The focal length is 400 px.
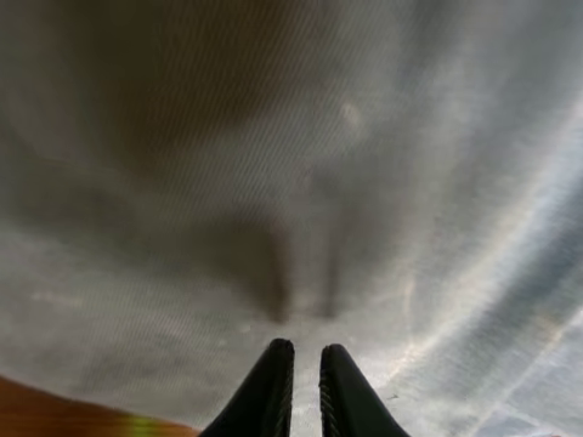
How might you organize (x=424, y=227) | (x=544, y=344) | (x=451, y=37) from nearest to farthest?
(x=451, y=37)
(x=424, y=227)
(x=544, y=344)

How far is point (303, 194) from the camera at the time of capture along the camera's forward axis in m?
0.08

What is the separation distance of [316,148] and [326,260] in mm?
29

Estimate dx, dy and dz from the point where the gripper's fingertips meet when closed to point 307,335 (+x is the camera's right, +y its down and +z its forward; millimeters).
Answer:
(1, -2, 12)

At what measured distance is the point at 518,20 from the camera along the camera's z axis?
0.06m

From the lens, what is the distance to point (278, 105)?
0.07 m

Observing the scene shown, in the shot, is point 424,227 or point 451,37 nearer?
point 451,37

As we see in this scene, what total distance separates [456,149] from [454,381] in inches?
3.57

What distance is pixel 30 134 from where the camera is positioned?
6.7cm

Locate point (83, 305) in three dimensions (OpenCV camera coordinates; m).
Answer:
(-0.049, 0.020, 0.094)

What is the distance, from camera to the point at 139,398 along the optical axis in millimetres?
122

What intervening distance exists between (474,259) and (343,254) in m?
0.03

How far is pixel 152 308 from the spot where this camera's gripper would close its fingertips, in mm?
39

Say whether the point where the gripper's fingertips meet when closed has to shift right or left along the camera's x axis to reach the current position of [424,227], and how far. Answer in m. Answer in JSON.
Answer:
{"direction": "right", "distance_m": 0.025}

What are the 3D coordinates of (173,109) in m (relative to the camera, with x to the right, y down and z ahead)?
(-0.019, -0.018, 0.066)

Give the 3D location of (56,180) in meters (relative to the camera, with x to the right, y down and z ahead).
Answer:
(-0.042, -0.007, 0.073)

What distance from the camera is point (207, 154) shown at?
0.234 feet

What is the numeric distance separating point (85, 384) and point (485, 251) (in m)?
0.12

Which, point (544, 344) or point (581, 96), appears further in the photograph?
point (544, 344)

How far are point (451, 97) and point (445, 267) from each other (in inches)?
1.70

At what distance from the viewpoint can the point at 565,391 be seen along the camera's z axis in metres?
0.14

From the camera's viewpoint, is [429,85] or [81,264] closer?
[429,85]

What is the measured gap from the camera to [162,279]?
0.09 metres

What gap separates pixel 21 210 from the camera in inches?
3.01

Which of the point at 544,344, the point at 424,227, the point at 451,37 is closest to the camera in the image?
the point at 451,37

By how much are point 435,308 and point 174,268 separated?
0.221 ft

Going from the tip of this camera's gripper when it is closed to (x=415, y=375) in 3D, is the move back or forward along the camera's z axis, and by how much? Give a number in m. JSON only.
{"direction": "forward", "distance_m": 0.030}
